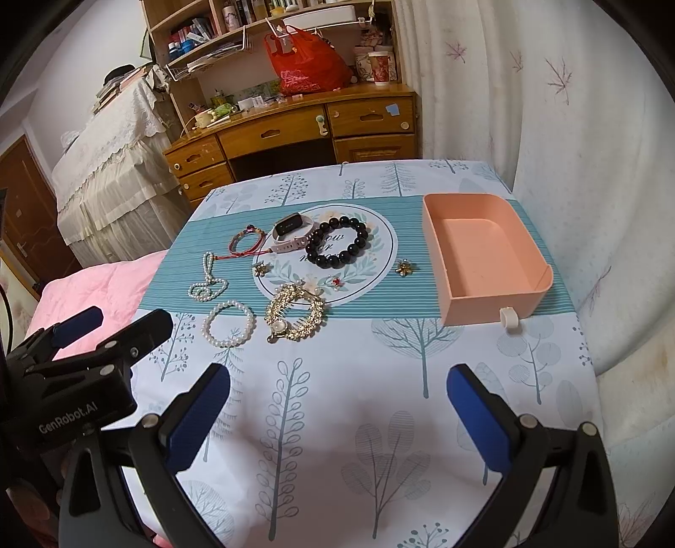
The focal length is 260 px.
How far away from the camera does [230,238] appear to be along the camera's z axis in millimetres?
407

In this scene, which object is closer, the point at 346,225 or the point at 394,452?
the point at 394,452

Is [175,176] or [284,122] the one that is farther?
[175,176]

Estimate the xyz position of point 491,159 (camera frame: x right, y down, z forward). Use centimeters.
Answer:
(34.9, -30.1, 45.9)

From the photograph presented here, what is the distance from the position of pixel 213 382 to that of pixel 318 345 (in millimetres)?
173

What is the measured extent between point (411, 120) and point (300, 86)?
20.08 inches

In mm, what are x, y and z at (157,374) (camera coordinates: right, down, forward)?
(-239, 112, 267)

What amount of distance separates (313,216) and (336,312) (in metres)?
0.19

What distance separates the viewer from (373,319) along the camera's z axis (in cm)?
26.8

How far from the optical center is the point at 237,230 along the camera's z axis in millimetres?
417

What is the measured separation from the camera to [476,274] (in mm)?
276

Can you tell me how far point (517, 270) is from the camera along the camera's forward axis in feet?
0.87

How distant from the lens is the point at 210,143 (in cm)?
91.6

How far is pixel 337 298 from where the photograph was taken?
0.959 feet

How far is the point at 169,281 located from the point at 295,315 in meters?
0.26

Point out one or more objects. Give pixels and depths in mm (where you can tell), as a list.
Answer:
- black bead bracelet (341, 248)
- tree-print tablecloth (337, 463): 185 mm

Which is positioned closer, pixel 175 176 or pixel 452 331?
pixel 452 331

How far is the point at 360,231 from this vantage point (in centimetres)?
33.8
